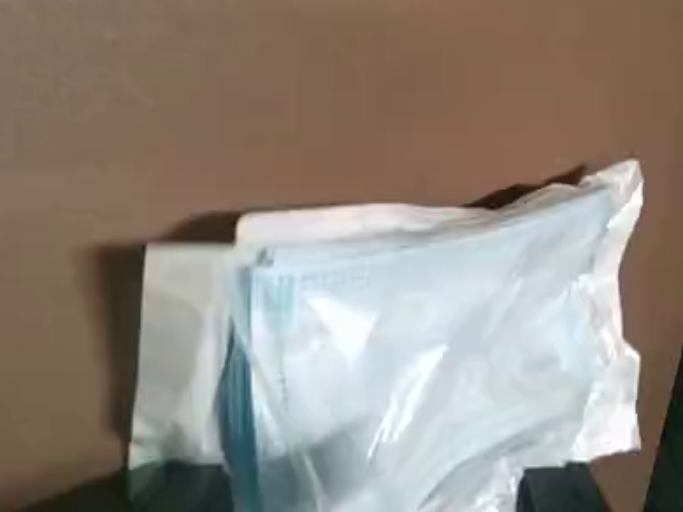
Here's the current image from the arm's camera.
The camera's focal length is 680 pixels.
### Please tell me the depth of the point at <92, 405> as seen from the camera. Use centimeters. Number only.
14.7

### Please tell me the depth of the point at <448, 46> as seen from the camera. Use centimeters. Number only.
20.4

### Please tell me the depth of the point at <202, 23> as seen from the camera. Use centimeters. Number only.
14.2

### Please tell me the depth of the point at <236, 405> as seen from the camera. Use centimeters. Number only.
15.8

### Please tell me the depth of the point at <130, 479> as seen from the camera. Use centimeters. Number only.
15.5

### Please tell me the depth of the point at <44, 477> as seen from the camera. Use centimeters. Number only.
14.3

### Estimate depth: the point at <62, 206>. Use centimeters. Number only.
13.1

